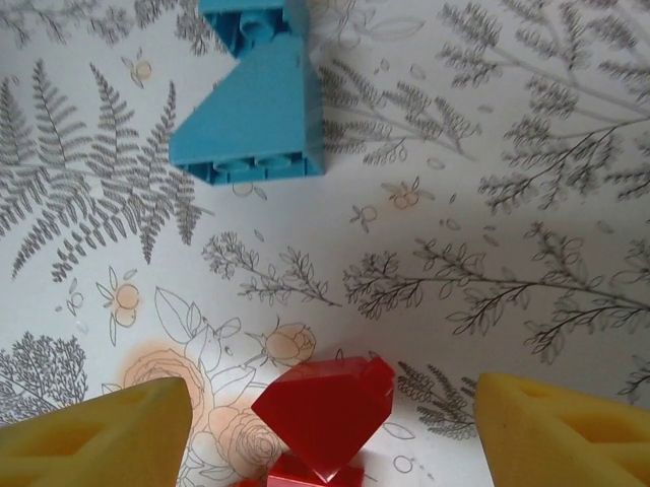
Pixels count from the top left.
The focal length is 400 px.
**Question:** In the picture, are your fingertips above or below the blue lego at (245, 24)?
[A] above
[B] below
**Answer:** B

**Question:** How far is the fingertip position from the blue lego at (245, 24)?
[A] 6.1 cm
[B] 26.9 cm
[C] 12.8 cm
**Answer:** C

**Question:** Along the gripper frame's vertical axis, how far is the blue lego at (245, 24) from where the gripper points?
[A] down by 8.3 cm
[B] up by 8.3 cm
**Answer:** B

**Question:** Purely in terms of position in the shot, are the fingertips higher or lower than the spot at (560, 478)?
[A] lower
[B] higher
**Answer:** B

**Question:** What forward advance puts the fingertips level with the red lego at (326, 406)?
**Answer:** 1.4 cm

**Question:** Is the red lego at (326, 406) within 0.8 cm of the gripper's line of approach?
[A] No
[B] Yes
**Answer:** A

